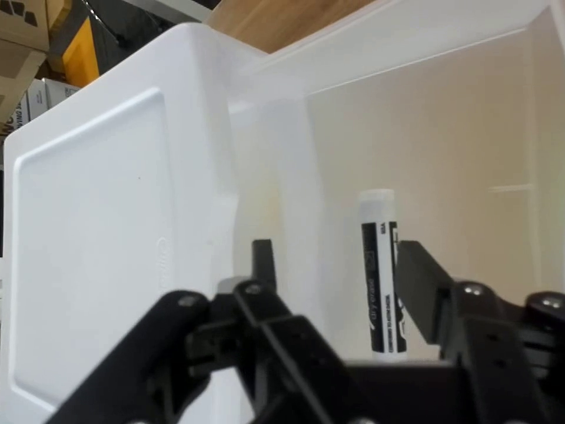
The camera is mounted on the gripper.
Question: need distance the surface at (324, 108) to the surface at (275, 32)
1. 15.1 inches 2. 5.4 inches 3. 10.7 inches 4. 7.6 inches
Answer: 1

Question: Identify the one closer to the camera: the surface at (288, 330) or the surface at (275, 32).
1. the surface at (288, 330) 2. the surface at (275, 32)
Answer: 1

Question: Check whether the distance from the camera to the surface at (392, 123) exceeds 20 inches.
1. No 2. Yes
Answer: 1

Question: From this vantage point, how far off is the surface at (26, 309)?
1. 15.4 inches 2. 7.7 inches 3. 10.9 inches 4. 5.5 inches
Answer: 1

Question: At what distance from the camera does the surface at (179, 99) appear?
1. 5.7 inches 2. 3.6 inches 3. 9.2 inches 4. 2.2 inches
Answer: 3

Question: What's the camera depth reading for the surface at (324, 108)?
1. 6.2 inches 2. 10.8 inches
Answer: 2

